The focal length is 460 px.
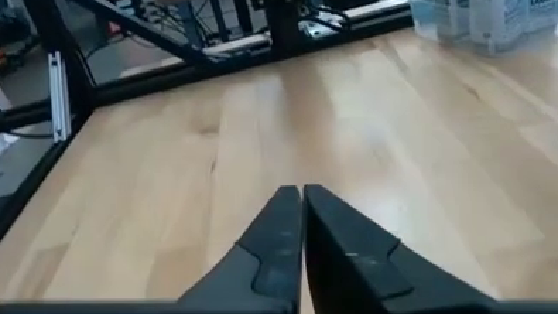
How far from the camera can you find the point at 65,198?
19.96 inches

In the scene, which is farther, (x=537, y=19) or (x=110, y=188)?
(x=537, y=19)

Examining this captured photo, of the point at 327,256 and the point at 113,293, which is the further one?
the point at 113,293

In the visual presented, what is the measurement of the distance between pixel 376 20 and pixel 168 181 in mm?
445

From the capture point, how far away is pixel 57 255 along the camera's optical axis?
420mm

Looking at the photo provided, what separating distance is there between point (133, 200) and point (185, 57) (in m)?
0.336

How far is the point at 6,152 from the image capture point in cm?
308.0

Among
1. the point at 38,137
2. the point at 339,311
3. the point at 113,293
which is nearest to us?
the point at 339,311

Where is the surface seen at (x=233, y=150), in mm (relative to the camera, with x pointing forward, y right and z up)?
(517, -51, 7)

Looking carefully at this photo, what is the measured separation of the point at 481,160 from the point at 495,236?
0.094 m

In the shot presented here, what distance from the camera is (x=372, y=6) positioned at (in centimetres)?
85.7

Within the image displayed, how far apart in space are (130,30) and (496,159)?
0.566 metres

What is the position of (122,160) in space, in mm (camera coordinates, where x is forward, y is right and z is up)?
(561, -195, -4)

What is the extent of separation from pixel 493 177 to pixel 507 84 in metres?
0.171

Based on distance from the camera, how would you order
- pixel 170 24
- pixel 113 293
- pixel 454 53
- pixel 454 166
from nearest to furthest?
pixel 113 293, pixel 454 166, pixel 454 53, pixel 170 24

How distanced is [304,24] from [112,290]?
0.543 metres

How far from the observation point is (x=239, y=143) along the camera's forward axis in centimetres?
52.8

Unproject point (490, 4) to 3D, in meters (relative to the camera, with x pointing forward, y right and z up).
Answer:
(0.535, 0.243, 0.175)

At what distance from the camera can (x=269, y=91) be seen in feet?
2.110

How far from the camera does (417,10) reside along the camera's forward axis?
2.201 feet

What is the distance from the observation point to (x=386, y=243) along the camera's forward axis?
0.077m

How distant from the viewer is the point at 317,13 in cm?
77.4

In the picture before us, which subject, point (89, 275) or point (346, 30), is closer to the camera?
point (89, 275)
